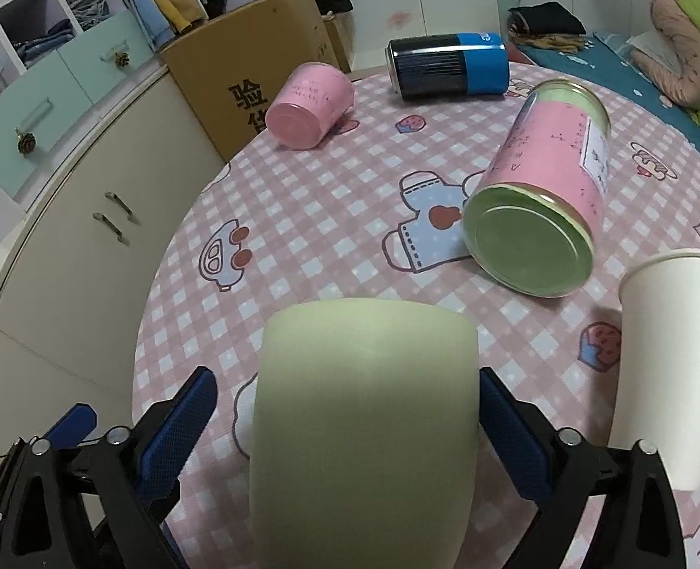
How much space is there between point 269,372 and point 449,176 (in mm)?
181

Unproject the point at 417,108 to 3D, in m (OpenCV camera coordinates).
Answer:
(0.065, -0.167, 0.267)

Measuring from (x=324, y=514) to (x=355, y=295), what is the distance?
0.123m

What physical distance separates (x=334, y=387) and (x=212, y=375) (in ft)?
0.175

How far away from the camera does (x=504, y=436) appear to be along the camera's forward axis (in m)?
0.085

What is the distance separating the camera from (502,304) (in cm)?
15.2

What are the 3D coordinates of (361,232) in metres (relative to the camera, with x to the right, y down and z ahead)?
(0.007, -0.033, 0.201)

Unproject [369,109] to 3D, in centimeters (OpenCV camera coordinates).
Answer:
(2.0, -17.4, 28.5)

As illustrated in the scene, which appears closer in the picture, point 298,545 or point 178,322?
point 298,545

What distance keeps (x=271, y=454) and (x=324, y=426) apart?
0.020m

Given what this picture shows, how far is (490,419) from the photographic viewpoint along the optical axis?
9.6 centimetres

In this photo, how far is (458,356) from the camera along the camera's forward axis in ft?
0.300

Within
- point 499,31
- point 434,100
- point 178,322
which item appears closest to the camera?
point 178,322

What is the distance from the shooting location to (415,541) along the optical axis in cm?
6.5

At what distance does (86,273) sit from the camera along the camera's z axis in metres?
0.537

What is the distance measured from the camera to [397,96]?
288 mm

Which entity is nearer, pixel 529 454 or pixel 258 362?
pixel 529 454

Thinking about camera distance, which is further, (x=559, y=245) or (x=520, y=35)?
(x=520, y=35)

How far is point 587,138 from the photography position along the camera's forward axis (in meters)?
0.113

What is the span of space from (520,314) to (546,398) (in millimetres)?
45

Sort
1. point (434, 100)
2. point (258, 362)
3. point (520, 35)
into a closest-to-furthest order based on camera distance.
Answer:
point (258, 362) < point (434, 100) < point (520, 35)

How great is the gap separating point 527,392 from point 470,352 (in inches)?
2.36

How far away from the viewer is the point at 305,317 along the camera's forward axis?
0.093 meters
